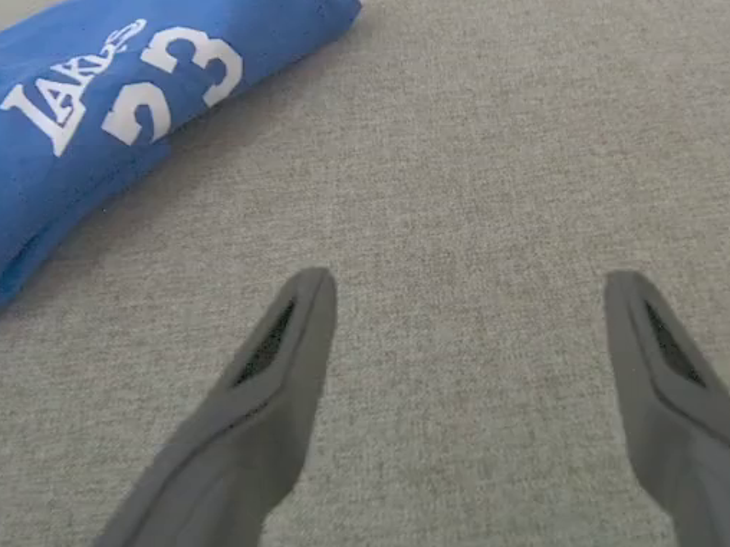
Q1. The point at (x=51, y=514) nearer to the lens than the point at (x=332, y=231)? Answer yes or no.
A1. yes

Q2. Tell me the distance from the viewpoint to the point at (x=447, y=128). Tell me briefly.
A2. The point at (x=447, y=128) sits about 211 mm away.

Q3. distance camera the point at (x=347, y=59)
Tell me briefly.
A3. Around 243 mm.

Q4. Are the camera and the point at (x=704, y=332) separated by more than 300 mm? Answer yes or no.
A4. no

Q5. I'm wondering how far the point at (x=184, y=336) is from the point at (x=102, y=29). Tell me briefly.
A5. About 102 mm.

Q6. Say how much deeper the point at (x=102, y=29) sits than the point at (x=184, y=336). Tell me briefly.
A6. 38 mm farther.

